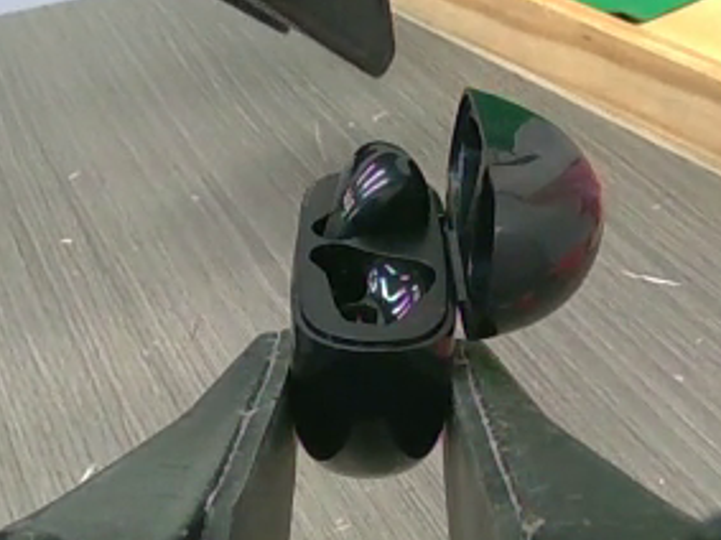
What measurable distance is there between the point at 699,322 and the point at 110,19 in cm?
43.5

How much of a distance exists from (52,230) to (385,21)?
8.61 inches

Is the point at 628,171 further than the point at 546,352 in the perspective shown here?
Yes

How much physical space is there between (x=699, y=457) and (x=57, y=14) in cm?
50.9

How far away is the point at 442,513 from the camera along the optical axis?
0.345m

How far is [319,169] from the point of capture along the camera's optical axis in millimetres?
512

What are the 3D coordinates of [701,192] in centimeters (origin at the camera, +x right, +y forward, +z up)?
(16.8, 48.8, 3.8)

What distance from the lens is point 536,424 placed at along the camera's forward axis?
0.106 m

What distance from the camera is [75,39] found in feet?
2.092

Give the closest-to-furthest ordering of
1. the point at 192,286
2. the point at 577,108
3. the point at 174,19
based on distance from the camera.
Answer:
the point at 192,286, the point at 577,108, the point at 174,19

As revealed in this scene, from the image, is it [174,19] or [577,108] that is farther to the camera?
[174,19]

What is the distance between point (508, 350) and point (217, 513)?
330 millimetres

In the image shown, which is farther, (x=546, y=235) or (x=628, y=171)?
(x=628, y=171)

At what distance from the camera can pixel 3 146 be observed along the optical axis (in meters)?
0.539

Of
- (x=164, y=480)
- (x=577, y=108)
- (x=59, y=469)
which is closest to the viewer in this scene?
(x=164, y=480)

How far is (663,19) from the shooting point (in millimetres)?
628

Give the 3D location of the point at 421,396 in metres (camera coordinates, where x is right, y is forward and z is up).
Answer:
(0.007, 0.120, -0.015)

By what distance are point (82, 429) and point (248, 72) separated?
28.3 cm

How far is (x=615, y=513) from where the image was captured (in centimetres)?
8.1

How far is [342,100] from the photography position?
0.566m

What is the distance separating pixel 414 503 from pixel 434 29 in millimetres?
366

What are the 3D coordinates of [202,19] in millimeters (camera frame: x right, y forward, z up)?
(-104, 657, 166)

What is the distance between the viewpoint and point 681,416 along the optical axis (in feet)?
1.235
